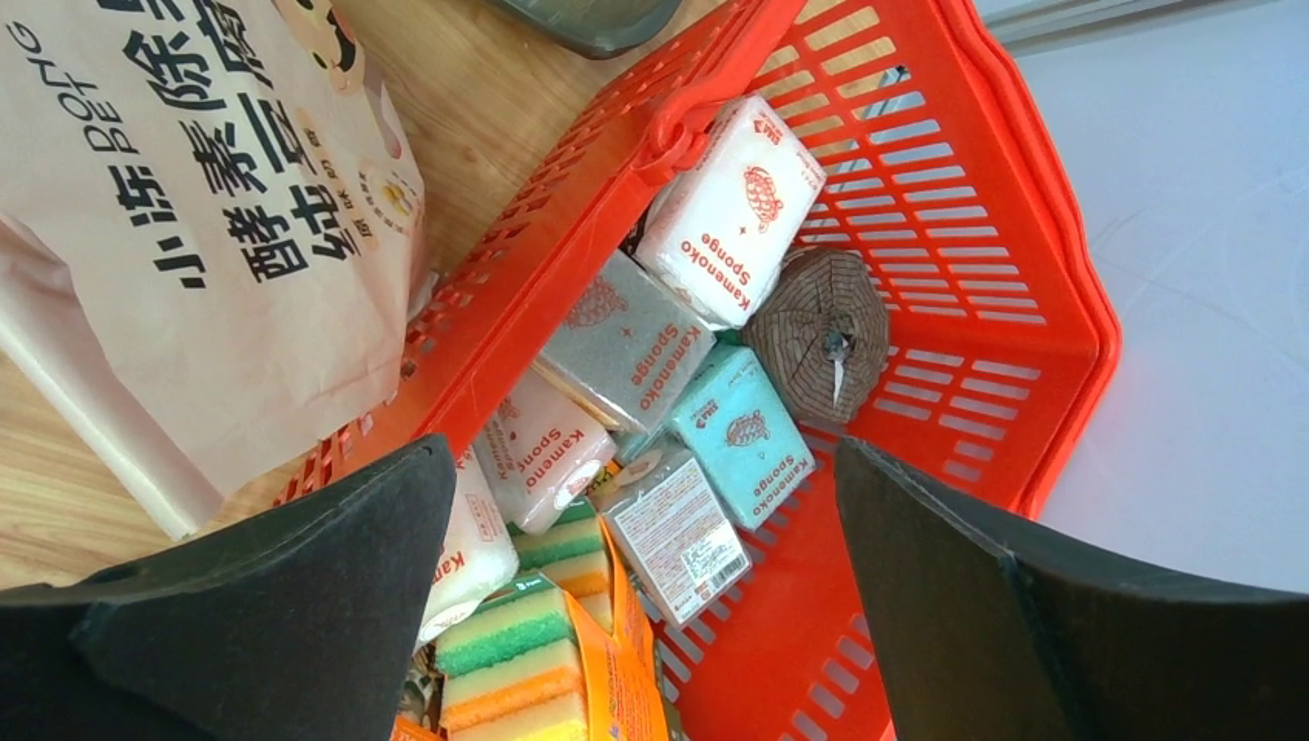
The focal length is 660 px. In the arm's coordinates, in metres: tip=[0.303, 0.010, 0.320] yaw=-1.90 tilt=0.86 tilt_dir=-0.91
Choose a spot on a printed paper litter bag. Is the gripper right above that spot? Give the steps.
Printed paper litter bag: at (210, 186)
Spot straight below the gripper: (496, 383)
Gap right in the picture ~ -0.073 m
Gap up in the picture ~ 0.062 m
Picture right, in the arm's axes = (cos(yaw), sin(yaw)) = (cos(-1.90), sin(-1.90)) = (-0.323, -0.946)
Picture up, in the arm's axes = (-sin(yaw), cos(yaw)) = (0.946, -0.323)
Move = gap right * picture right + gap up * picture up = -0.073 * (-0.323, -0.946) + 0.062 * (0.946, -0.323) = (0.082, 0.049) m
Goal = tip + move = (0.303, 0.010) + (0.082, 0.049) = (0.385, 0.059) m
Distance to move = sqrt(0.082**2 + 0.049**2) = 0.096 m
Lined up (within 0.02 m)? 0.096 >= 0.02, so no
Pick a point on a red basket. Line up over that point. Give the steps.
Red basket: at (892, 84)
Spot straight below the gripper: (496, 383)
Gap right in the picture ~ 0.217 m
Gap up in the picture ~ 0.121 m
Picture right, in the arm's axes = (cos(yaw), sin(yaw)) = (cos(-1.90), sin(-1.90)) = (-0.323, -0.946)
Picture up, in the arm's axes = (-sin(yaw), cos(yaw)) = (0.946, -0.323)
Move = gap right * picture right + gap up * picture up = 0.217 * (-0.323, -0.946) + 0.121 * (0.946, -0.323) = (0.044, -0.244) m
Goal = tip + move = (0.303, 0.010) + (0.044, -0.244) = (0.347, -0.234) m
Distance to move = sqrt(0.044**2 + (-0.244)**2) = 0.248 m
Lined up before the move (within 0.02 m)? 0.248 >= 0.02, so no
